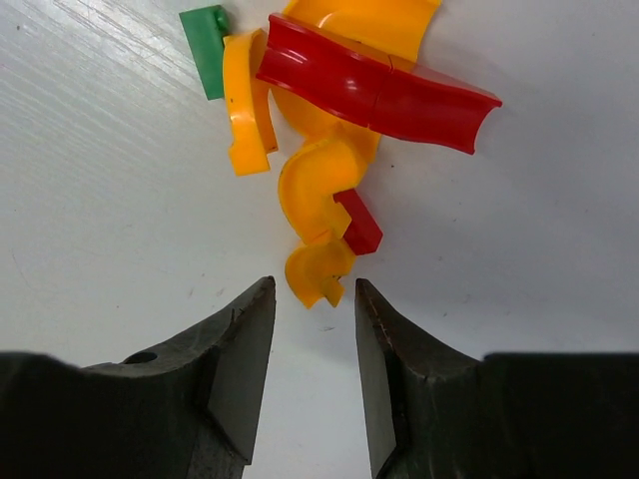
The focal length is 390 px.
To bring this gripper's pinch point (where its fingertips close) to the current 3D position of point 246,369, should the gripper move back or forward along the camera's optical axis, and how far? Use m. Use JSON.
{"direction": "back", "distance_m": 0.047}

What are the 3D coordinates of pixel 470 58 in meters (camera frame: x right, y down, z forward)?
(0.041, -0.052, 0.112)

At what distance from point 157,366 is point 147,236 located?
0.339 feet

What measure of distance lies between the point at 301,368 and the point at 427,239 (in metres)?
0.097

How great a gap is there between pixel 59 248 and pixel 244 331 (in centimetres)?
11.7

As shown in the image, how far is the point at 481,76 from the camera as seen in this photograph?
11.5cm

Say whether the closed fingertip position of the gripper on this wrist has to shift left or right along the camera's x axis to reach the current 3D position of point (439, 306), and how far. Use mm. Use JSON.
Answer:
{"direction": "right", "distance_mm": 53}

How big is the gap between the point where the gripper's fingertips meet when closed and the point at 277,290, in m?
0.026

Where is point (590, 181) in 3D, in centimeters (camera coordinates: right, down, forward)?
(8.8, -1.9, 13.0)

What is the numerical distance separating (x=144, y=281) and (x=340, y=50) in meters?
0.132

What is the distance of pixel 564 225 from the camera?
14.0 centimetres

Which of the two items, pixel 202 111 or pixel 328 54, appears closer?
pixel 328 54

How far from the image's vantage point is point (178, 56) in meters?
0.118

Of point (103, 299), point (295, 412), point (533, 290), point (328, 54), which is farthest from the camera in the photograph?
point (295, 412)

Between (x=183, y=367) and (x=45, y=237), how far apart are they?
5.40 inches

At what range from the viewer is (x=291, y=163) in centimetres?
11.1

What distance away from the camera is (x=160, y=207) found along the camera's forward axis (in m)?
0.150

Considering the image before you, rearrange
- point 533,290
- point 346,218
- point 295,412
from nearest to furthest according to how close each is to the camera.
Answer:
point 346,218 < point 533,290 < point 295,412

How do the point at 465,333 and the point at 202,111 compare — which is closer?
the point at 202,111

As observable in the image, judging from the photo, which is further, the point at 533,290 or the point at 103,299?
the point at 103,299

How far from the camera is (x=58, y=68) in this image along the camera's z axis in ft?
0.404

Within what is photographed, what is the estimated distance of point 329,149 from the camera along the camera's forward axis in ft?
0.358

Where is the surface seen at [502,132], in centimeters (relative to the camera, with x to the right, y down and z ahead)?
(5.6, -3.3, 12.3)

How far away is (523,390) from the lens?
0.032 m

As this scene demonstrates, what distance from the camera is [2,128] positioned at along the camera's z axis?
0.447 ft

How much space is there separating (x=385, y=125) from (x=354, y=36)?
0.027 metres

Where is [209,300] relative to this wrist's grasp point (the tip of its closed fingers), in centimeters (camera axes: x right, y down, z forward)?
(-4.8, 1.0, 2.7)
